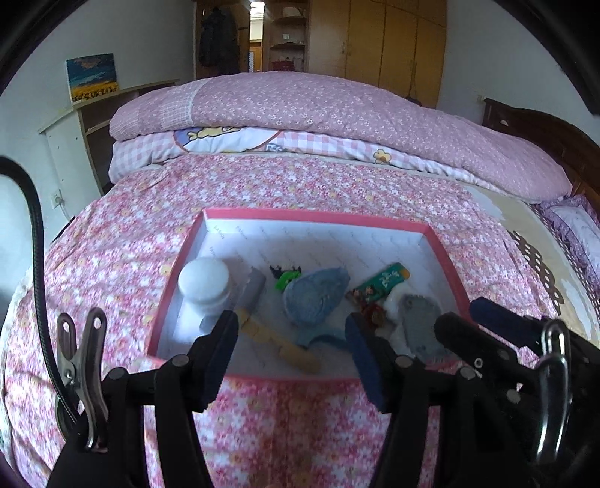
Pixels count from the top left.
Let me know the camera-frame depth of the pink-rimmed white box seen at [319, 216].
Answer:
~25.4 centimeters
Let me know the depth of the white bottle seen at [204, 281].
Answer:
~16.1 centimeters
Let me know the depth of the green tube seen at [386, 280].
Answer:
~21.3 centimeters
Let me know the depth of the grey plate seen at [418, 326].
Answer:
~15.8 centimeters
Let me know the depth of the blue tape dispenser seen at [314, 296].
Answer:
~18.1 centimeters
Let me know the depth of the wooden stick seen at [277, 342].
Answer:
~16.1 centimeters
